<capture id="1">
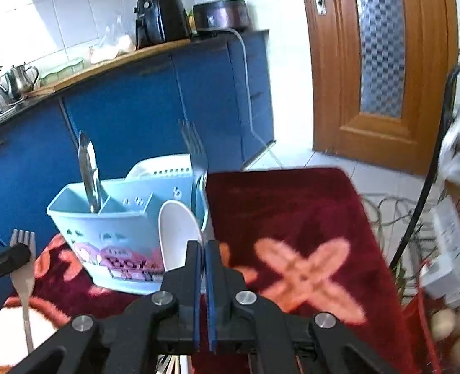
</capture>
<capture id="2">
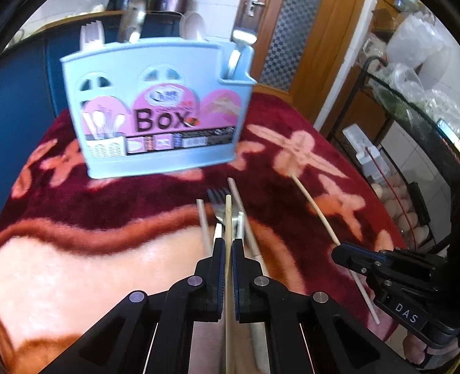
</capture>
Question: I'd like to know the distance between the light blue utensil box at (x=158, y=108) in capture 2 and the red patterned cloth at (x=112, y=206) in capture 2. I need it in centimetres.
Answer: 10.0 centimeters.

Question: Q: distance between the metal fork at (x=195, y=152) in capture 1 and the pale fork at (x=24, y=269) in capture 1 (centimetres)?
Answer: 19.9 centimeters.

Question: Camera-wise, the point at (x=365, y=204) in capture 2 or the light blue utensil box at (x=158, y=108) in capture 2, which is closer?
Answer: The light blue utensil box at (x=158, y=108) in capture 2.

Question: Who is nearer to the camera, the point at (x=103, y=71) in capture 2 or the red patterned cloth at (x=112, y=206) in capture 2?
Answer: The point at (x=103, y=71) in capture 2.

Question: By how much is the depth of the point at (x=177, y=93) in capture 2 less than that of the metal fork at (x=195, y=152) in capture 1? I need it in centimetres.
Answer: 11.1 centimeters.

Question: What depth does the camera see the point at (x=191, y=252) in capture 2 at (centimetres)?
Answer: 14.1 centimeters.

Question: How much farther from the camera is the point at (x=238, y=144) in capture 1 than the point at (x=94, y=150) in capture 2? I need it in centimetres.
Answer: 127.1 centimeters.

